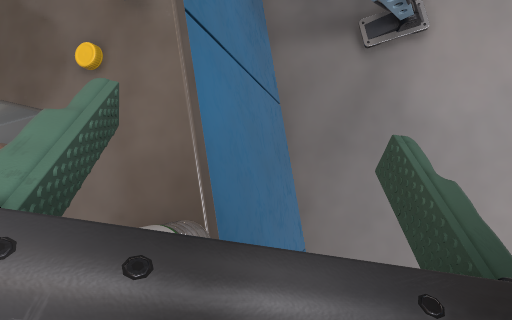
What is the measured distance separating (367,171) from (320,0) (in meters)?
0.589

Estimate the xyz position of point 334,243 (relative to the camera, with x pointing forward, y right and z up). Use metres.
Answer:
(1.169, 0.250, -0.266)

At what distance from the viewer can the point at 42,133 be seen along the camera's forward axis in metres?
0.102

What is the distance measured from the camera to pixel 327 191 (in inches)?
46.63

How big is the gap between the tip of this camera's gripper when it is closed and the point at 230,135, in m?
0.450

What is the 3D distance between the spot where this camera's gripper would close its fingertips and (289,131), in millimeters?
1086

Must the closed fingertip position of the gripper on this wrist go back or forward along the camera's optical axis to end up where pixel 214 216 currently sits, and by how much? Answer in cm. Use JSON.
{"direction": "forward", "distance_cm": 26.9}

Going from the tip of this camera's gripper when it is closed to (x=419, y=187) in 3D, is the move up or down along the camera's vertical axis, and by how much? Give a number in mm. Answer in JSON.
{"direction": "down", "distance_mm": 22}

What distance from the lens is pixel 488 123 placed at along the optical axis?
3.519 ft

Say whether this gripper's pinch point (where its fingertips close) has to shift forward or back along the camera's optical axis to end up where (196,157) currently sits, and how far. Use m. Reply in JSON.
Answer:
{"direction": "forward", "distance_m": 0.257}

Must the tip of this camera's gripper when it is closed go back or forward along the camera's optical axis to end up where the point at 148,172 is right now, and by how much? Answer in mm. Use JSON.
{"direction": "forward", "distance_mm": 271}

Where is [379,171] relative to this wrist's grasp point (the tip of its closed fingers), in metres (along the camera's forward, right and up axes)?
(0.006, 0.053, -0.017)

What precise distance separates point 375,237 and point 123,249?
1168 mm

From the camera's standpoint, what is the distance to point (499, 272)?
0.308 feet

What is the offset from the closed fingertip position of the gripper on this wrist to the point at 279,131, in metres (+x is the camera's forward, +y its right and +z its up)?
(0.881, 0.066, 0.068)

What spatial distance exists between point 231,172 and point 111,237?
1.667ft

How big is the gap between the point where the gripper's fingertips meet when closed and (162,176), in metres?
0.288

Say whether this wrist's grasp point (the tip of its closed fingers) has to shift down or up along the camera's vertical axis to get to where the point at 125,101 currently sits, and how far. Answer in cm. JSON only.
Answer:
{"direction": "up", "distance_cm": 5.7}

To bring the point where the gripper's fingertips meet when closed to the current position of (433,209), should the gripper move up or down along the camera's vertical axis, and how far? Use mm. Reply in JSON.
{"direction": "down", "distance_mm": 28}

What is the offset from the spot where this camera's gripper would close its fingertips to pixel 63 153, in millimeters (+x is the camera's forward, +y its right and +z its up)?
(-54, -52, -11)
